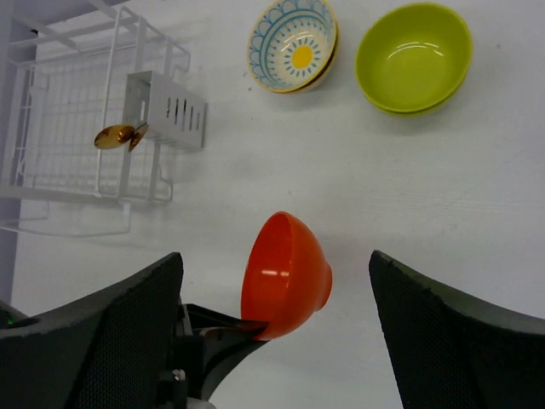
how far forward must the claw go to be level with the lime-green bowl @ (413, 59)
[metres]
About 0.293m
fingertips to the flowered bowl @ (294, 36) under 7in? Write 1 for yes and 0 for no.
0
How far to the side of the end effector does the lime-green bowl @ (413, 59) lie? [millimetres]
Right 154mm
